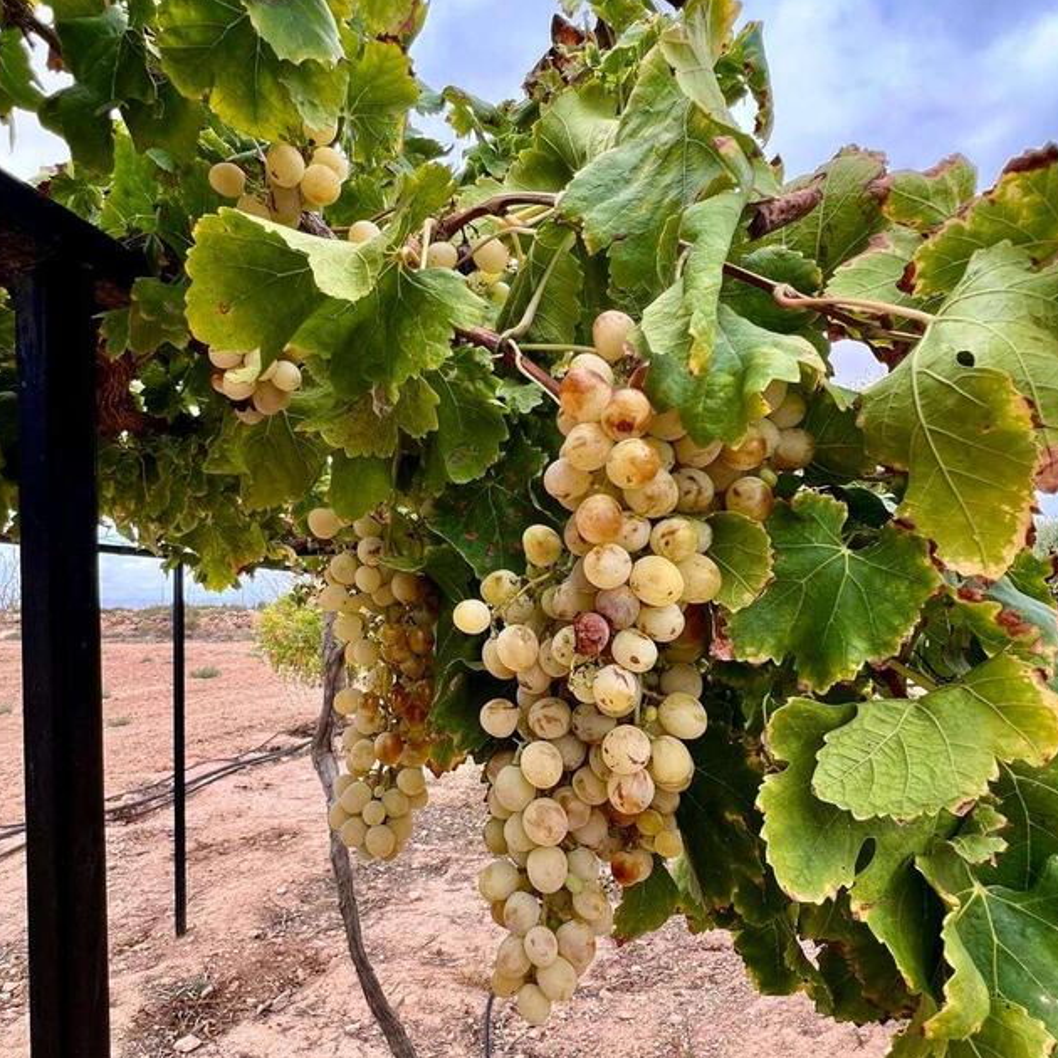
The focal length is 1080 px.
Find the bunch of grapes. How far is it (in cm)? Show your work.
Position in the image: (603, 657)
Edges: (523, 1016), (630, 323)
Size in the image = √((630 - 523)² + (1016 - 323)²) = 701 px
Real size ≈ 28.5 cm
Depth = focal length · real size / size in the image = 1080 · 28.5 / 701 = 43.9 cm
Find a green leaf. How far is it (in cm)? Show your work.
Position in the image: (848, 845)
Edges: (769, 719), (931, 984)
Size in the image = √((931 - 769)² + (984 - 719)²) = 311 px
Real size ≈ 11.8 cm
Depth = focal length · real size / size in the image = 1080 · 11.8 / 311 = 41.0 cm
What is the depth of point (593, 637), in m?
0.425
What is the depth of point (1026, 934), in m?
0.409
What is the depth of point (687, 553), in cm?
41.4
